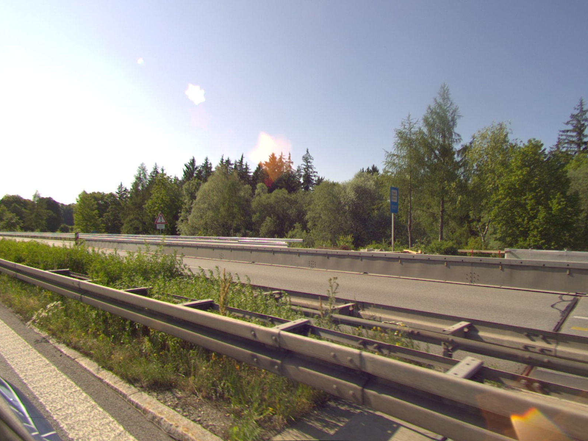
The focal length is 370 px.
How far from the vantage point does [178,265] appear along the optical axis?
54.6 ft

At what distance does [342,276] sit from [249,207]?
45.9 m

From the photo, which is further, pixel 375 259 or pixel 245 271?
pixel 245 271

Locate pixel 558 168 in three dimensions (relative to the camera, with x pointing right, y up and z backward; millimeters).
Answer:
(12233, 2324, -16463)

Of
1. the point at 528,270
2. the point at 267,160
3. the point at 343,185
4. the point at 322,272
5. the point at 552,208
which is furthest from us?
the point at 267,160

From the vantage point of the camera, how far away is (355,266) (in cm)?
1277

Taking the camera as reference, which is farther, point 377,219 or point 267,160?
point 267,160

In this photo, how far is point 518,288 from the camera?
922 centimetres

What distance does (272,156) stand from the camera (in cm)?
8014

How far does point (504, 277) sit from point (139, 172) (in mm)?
46265

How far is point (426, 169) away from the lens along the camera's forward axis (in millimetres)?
22590

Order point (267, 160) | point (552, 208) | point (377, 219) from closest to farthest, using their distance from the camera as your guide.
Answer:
point (552, 208) < point (377, 219) < point (267, 160)

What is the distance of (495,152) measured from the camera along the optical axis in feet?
61.7

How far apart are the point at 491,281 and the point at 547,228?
8171mm

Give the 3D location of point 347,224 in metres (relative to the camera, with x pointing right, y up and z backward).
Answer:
(5.96, -0.42, -40.77)

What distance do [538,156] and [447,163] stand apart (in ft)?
21.2

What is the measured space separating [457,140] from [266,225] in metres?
30.0

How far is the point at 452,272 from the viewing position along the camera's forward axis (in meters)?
10.4

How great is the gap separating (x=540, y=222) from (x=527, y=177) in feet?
7.17

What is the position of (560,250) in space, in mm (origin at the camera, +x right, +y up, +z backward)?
(10556, -1145, -14047)

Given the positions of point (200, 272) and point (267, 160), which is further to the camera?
point (267, 160)

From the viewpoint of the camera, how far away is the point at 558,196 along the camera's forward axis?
15356 mm

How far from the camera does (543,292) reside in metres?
8.61
